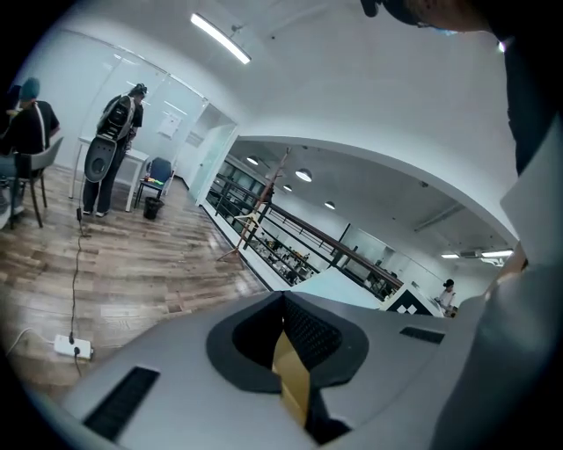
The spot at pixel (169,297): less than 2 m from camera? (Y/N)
Y
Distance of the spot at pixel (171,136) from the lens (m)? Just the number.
1.92
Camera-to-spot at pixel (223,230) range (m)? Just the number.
2.45
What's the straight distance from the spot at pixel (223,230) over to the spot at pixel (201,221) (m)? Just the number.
0.50
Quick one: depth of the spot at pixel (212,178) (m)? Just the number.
3.07
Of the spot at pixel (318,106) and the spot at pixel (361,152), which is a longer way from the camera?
spot at pixel (318,106)
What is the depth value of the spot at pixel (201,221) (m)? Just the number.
2.38
